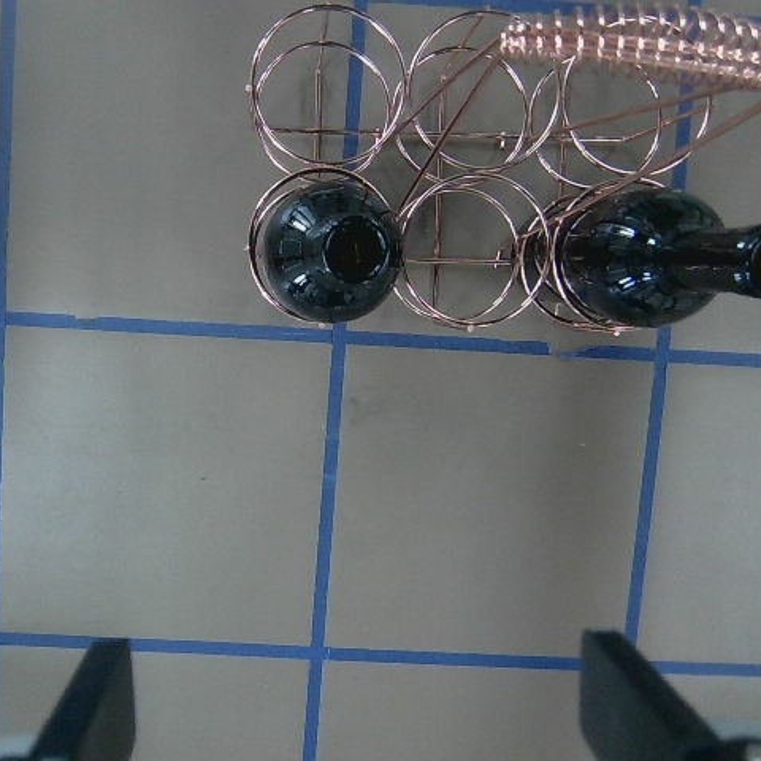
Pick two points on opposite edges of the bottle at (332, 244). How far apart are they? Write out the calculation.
Actual size ≈ 7.0 cm
Endpoints: (329, 181), (336, 320)
Apparent size = √((336 - 329)² + (320 - 181)²) = 139 px
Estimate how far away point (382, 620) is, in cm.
54.6
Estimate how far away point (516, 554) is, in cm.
54.3
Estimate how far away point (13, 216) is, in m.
0.513
